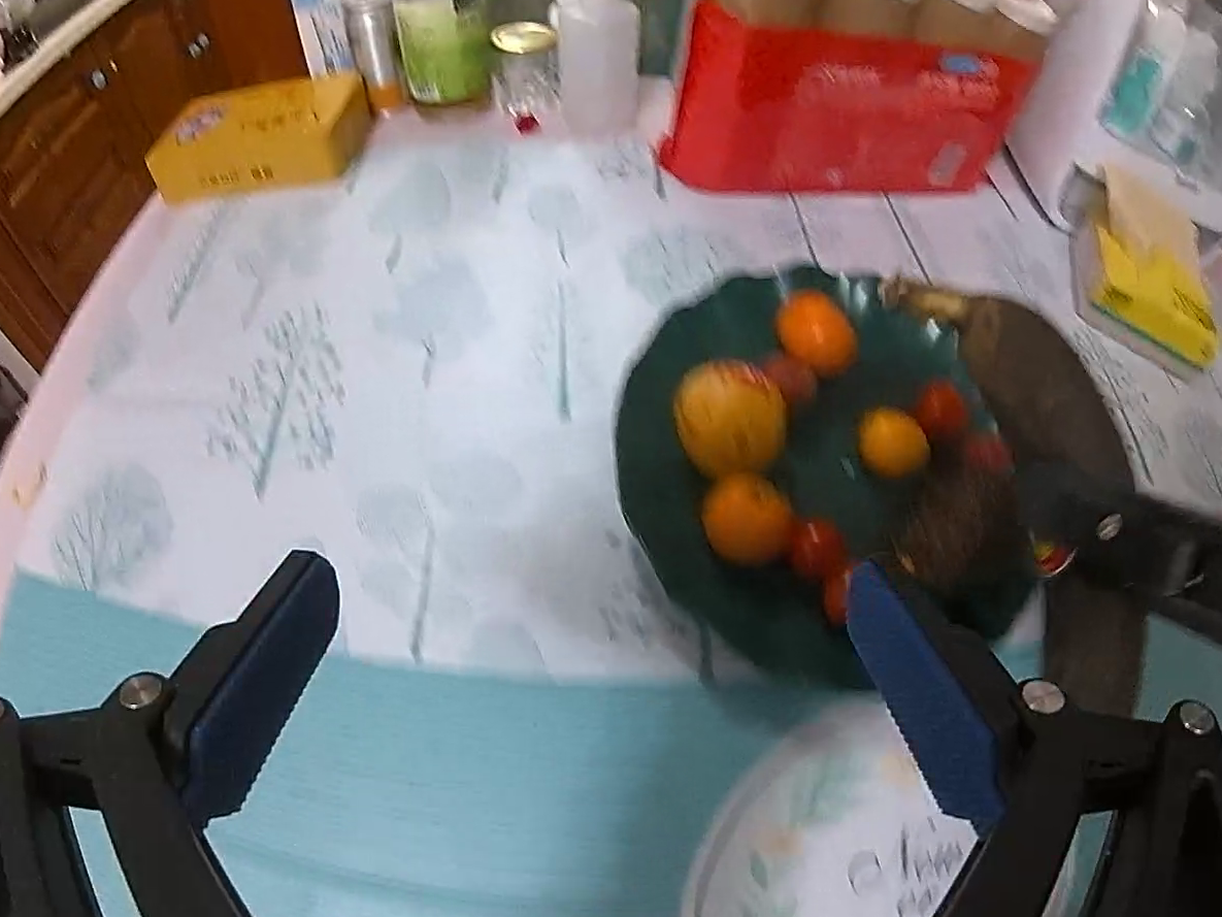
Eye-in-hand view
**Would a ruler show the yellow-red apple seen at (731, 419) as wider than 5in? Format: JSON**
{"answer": false}

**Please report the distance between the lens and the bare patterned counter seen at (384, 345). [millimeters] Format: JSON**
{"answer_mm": 358}

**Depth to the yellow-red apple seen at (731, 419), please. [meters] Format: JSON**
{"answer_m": 0.269}

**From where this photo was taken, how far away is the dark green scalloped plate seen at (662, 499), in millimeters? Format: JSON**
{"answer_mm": 280}

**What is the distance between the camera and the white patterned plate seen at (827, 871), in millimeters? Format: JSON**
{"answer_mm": 196}

